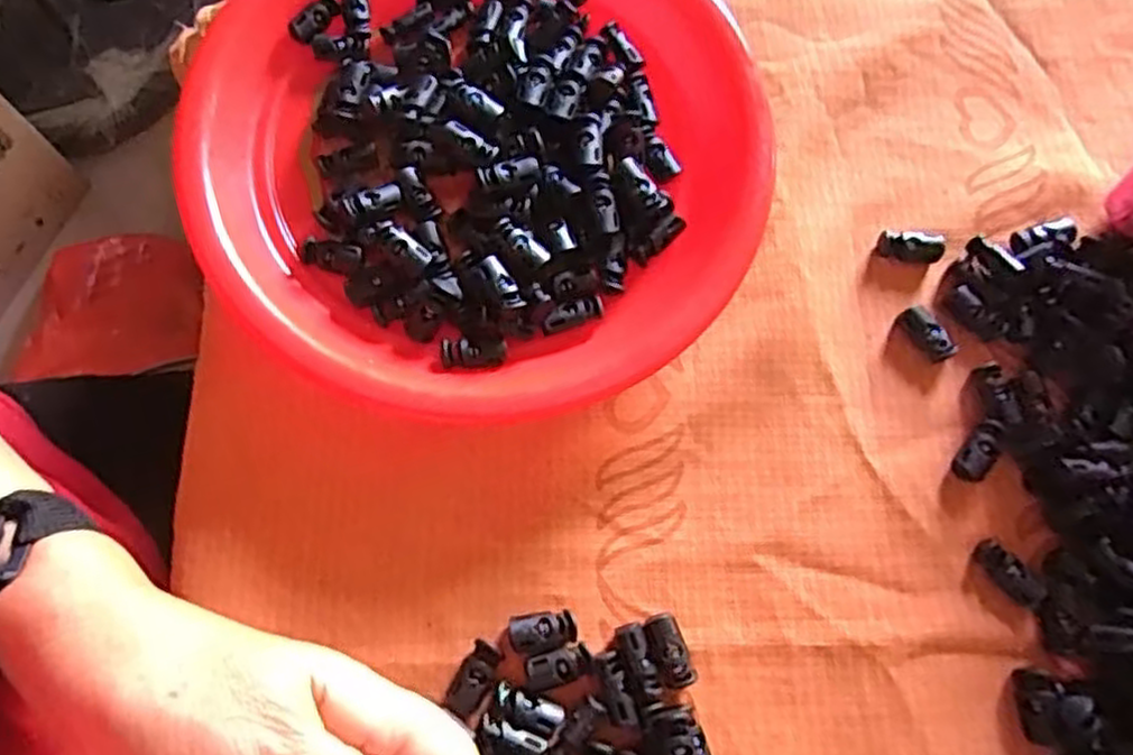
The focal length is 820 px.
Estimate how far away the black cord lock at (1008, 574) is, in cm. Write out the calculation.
Opposite edges: (977, 544), (1042, 602)
Real span ~ 3.6 cm
Span in pixels = sqrt((1042 - 977)**2 + (602 - 544)**2) = 87 px
Distance from the camera = focal length * real span / span in pixels = 820 * 3.6 / 87 = 33.9 cm
